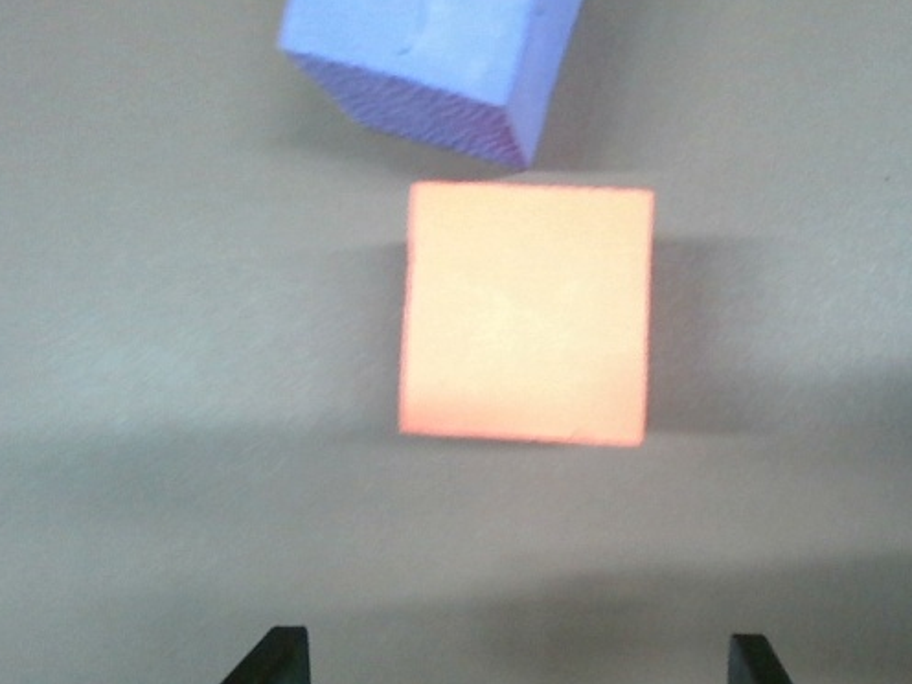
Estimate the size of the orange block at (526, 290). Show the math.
Actual size ≈ 6.1 cm
Opposite edges: (521, 437), (531, 185)
Size in the image = √((531 - 521)² + (437 - 185)²) = 252 px
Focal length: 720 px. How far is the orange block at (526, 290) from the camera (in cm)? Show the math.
Distance from the camera = focal length · actual size / size in the image = 720 · 6.1 / 252 = 17.4 cm
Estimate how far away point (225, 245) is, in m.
0.236
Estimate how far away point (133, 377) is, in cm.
23.9
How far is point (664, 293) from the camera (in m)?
0.229
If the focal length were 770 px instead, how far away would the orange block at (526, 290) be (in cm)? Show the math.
Distance from the camera = focal length · actual size / size in the image = 770 · 6.1 / 252 = 18.6 cm
